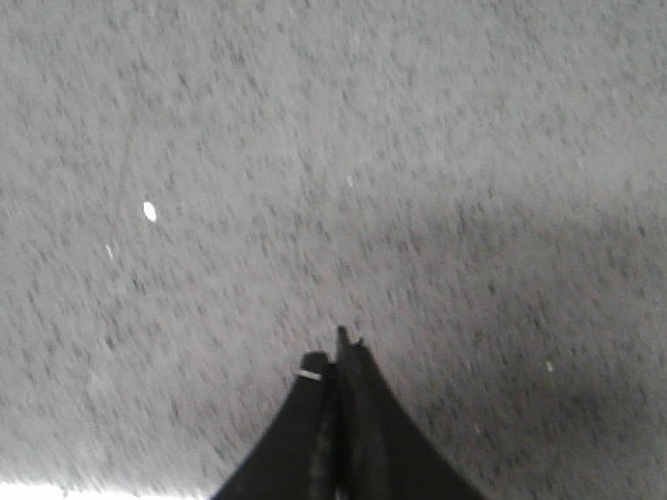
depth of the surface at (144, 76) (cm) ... 28
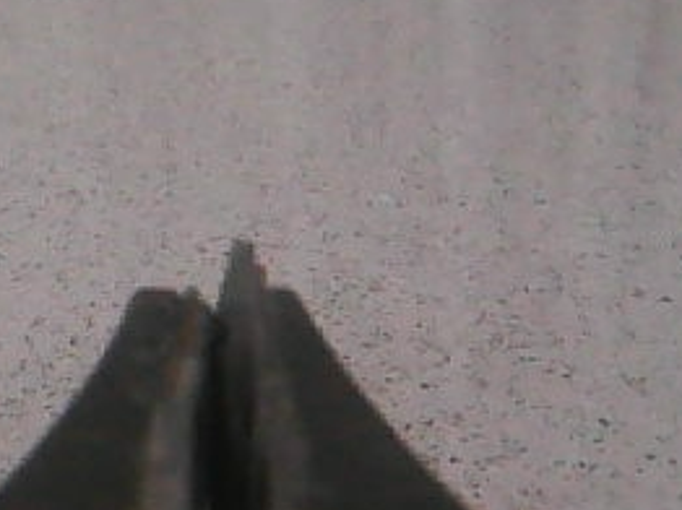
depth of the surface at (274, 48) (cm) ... 64
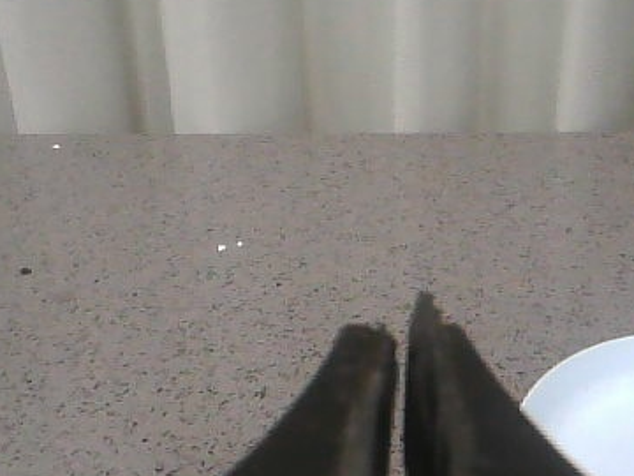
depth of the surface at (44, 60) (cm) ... 69
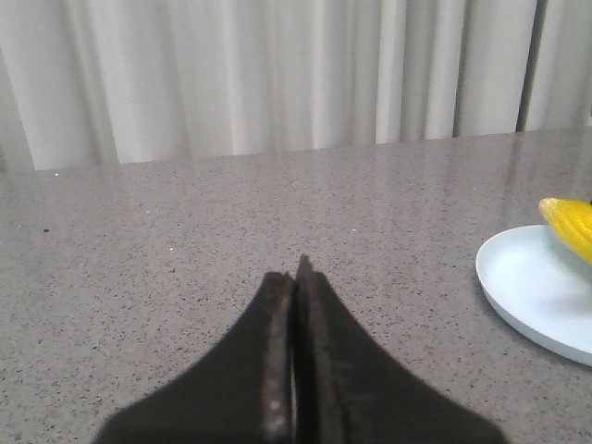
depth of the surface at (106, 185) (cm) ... 64
